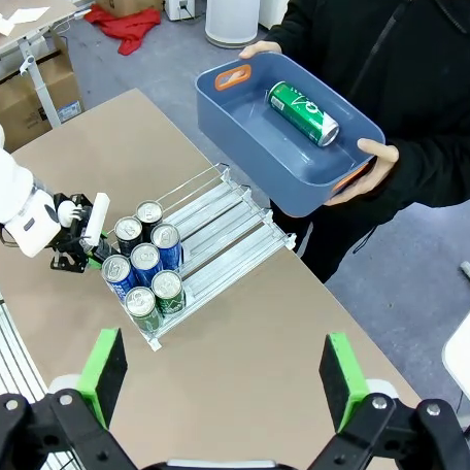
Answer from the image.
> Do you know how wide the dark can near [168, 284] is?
Around 45 mm
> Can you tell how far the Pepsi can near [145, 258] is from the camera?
Around 639 mm
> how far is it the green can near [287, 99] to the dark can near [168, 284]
Around 388 mm
